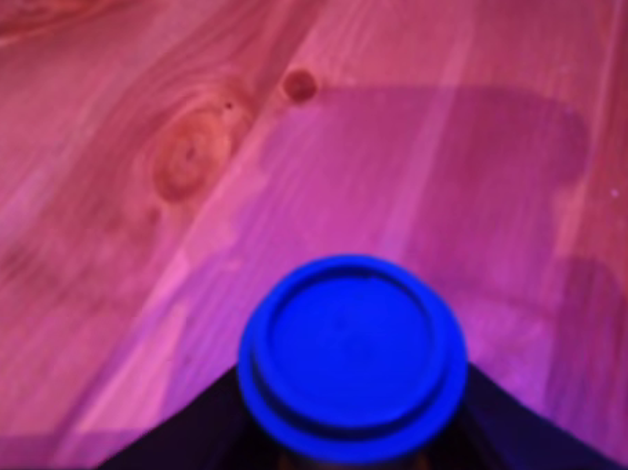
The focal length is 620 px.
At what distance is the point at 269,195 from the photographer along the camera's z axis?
0.166 metres

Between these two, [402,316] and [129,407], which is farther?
[129,407]

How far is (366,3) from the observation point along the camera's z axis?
21.1 cm

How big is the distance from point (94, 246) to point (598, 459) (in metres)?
0.121

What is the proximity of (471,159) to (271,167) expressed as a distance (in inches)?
2.22

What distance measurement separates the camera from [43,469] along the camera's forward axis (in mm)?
128

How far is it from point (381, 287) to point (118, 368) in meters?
0.070

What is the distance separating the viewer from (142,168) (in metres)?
0.170

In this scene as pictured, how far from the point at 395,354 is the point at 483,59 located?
0.135 m

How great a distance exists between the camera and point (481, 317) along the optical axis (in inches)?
5.85

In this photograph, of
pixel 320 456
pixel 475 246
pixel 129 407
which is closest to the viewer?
pixel 320 456

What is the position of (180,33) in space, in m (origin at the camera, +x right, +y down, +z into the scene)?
(-0.043, -0.065, 0.200)

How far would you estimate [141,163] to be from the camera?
171mm

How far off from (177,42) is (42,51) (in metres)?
0.041

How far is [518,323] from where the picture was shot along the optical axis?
0.148 m

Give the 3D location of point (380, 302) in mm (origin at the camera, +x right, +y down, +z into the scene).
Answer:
(10, 11, 98)

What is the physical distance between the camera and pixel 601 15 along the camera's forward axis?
0.211 meters

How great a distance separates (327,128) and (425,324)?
0.315 ft

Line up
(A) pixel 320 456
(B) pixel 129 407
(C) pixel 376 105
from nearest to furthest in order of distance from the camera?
(A) pixel 320 456
(B) pixel 129 407
(C) pixel 376 105

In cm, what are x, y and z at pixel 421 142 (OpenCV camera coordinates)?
(3.1, -2.7, 17.8)

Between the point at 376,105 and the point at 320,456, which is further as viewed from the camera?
the point at 376,105

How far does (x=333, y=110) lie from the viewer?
18.3 cm

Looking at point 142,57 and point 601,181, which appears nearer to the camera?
point 601,181
